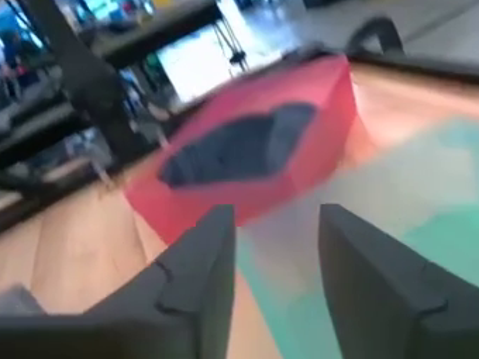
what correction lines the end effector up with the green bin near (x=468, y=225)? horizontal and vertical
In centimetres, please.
right 15.2cm, then down 11.3cm
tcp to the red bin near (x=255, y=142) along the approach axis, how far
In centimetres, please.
31.2cm
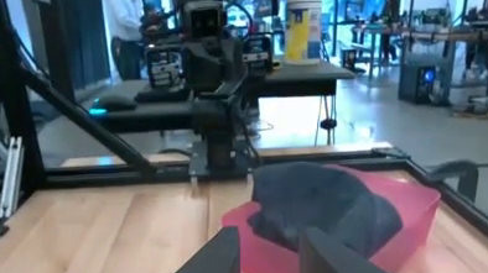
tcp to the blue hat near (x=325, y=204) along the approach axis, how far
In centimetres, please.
36.0cm
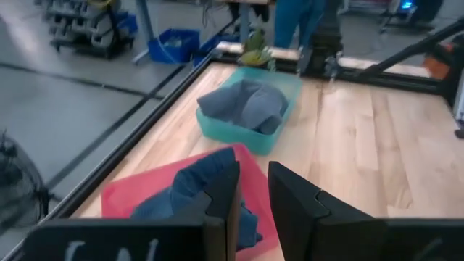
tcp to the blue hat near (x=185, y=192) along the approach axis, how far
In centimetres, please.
18.9cm
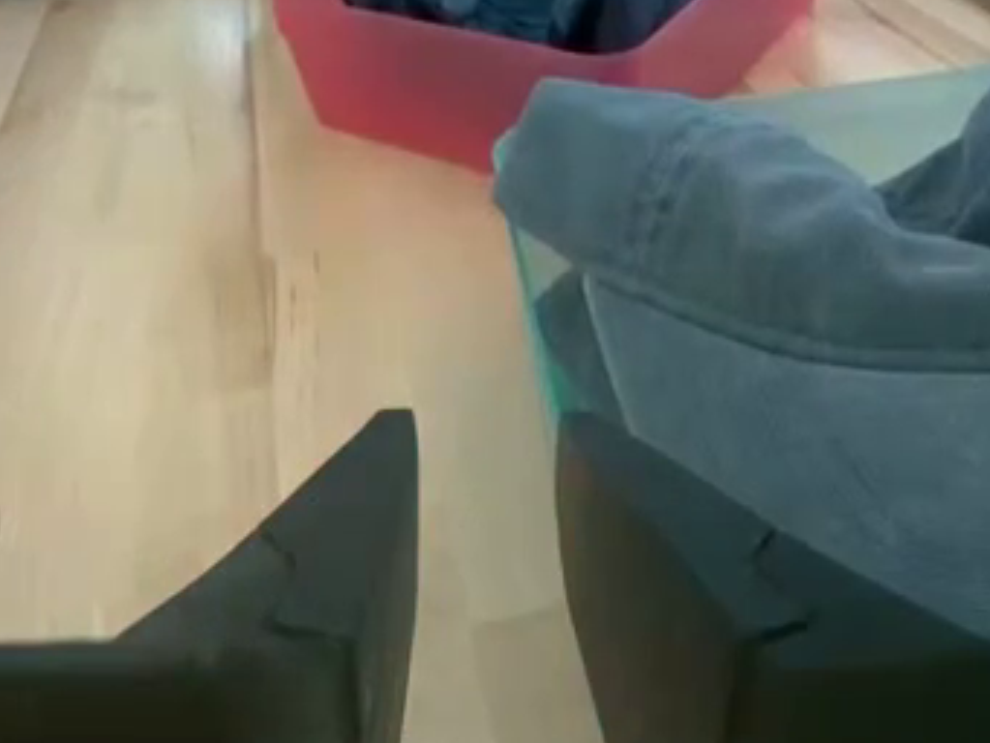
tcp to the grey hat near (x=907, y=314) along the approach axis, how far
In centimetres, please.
7.1cm
